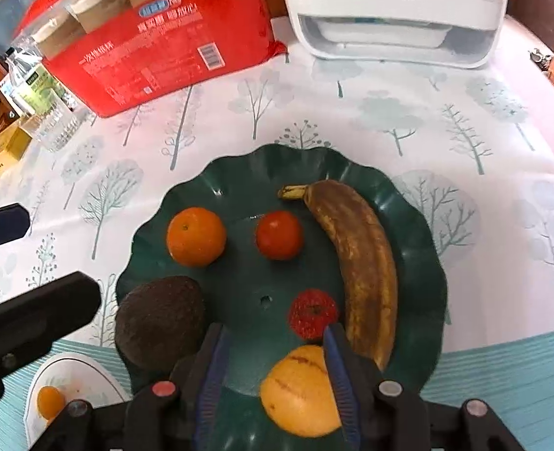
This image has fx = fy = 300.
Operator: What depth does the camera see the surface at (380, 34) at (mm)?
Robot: 287 mm
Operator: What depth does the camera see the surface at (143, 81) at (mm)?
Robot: 338 mm
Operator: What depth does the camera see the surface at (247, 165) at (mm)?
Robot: 250 mm
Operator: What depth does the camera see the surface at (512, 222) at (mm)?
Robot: 197 mm
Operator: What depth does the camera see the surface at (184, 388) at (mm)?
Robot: 75 mm
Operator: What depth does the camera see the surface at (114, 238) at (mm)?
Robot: 277 mm
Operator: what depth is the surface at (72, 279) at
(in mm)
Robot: 74 mm
